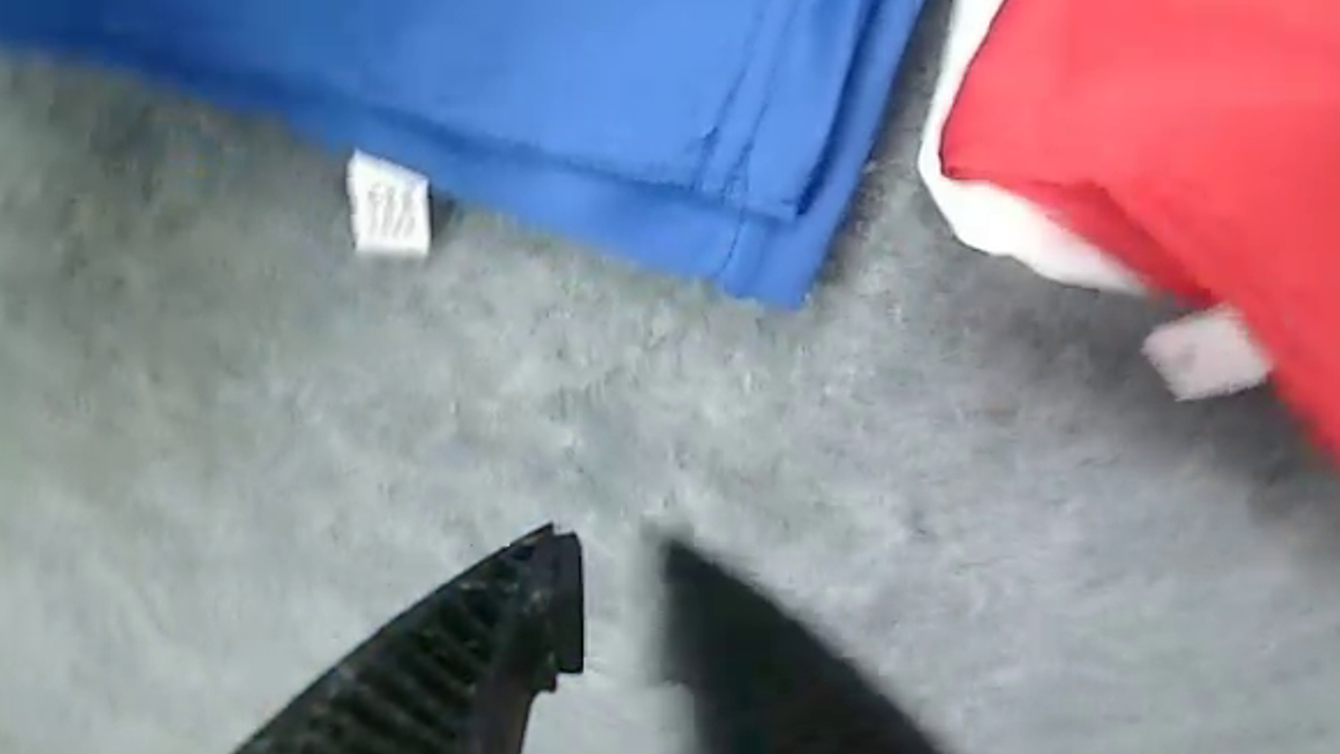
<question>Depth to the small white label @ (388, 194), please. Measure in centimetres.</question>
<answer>Roughly 20.0 cm.</answer>
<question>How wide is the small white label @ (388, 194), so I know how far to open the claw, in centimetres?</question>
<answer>Around 1.4 cm, I'd say.</answer>
